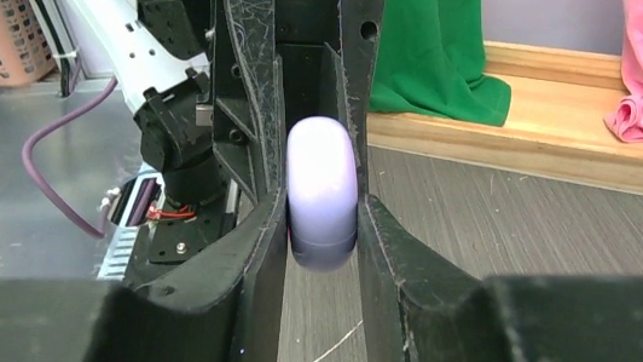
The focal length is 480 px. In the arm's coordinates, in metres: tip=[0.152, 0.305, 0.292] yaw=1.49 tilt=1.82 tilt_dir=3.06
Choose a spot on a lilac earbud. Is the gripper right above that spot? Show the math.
Lilac earbud: pixel (320, 157)
Where the gripper would land: (322, 202)
Gap right in the picture ≈ 0.000 m
Gap up in the picture ≈ -0.003 m
Picture right, in the arm's axes = (cos(yaw), sin(yaw)) = (cos(1.49), sin(1.49)) = (0.081, 0.997)
Picture up, in the arm's axes = (-sin(yaw), cos(yaw)) = (-0.997, 0.081)
Move = gap right × picture right + gap up × picture up = 0.000 × (0.081, 0.997) + (-0.003) × (-0.997, 0.081) = (0.003, 0.000) m
Goal = tip + move = (0.152, 0.305) + (0.003, 0.000) = (0.155, 0.305) m
Length of the move = √(0.003² + 0.000²) = 0.003 m
Lined up (within 0.02 m)? 0.003 < 0.02, so yes
